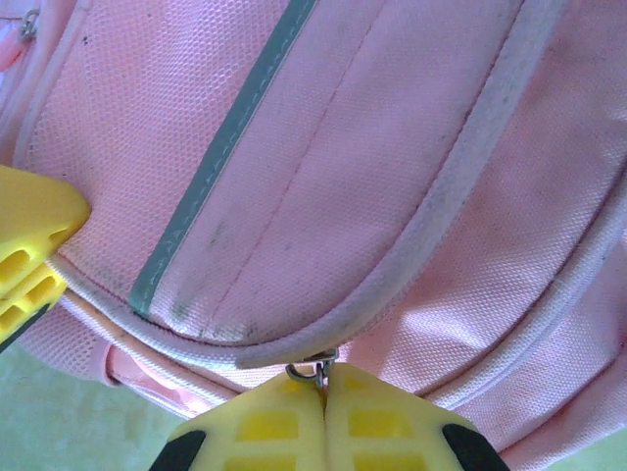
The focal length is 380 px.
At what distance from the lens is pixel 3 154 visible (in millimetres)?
141

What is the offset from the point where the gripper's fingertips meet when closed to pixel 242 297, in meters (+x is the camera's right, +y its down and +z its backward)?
(-0.022, -0.020, -0.011)

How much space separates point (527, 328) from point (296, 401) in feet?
0.239

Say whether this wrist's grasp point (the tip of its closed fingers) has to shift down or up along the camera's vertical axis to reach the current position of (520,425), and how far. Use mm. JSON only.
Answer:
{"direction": "down", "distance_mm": 30}

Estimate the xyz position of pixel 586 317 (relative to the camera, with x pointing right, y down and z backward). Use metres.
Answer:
(0.087, 0.026, -0.122)

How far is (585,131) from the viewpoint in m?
0.111

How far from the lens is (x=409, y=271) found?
9.2cm

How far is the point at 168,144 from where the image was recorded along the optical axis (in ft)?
0.393

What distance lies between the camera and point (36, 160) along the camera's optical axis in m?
0.134

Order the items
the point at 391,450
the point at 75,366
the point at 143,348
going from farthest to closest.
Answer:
the point at 75,366, the point at 143,348, the point at 391,450

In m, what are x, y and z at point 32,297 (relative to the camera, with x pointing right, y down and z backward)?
(-0.097, 0.021, -0.129)

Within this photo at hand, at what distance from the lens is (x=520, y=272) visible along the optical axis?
109 mm

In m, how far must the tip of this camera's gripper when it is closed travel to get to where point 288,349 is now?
0.012

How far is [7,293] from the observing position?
0.382 feet

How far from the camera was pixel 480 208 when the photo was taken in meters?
0.113

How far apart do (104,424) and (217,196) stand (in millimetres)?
204

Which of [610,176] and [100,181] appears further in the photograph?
[100,181]

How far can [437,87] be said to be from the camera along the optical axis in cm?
10.0

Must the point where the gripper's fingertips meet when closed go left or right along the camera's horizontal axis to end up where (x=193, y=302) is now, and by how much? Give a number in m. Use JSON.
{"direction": "left", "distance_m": 0.036}

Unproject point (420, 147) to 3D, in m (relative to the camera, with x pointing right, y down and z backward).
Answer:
(0.027, -0.023, -0.098)

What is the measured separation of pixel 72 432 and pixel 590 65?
1.051 feet

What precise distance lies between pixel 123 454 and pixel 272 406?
8.26 inches

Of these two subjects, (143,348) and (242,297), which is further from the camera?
(143,348)

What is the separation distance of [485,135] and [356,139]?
1.29 inches

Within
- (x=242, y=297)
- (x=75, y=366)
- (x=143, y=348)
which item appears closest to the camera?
(x=242, y=297)

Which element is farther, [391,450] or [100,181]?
[100,181]
